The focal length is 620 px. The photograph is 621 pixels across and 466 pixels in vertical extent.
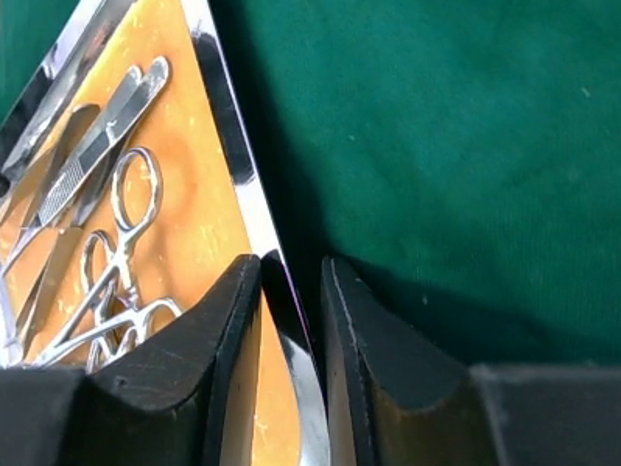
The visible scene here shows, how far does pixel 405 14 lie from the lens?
0.125 m

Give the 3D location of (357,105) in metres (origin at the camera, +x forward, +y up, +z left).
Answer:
(0.137, 0.029, -0.011)

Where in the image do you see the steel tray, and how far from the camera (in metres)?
[217,75], 0.163 metres

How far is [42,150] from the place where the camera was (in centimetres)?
27.0

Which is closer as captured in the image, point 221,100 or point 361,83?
point 361,83

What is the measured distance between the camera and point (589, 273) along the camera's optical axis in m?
0.104

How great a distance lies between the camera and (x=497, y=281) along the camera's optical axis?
0.118 meters

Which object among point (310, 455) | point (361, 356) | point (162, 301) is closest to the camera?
point (361, 356)

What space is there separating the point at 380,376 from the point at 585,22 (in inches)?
2.62

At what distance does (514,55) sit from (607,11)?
17 millimetres

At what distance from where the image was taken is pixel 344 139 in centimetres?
14.1

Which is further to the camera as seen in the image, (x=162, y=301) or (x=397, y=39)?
(x=162, y=301)

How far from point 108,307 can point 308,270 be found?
110 mm

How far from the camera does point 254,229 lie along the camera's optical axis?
15.6 cm

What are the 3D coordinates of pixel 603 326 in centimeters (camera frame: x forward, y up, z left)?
(10.4, -1.5, -4.8)

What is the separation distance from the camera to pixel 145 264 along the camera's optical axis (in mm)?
212

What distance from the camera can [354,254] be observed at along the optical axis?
0.468 ft

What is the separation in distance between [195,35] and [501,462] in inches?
6.23
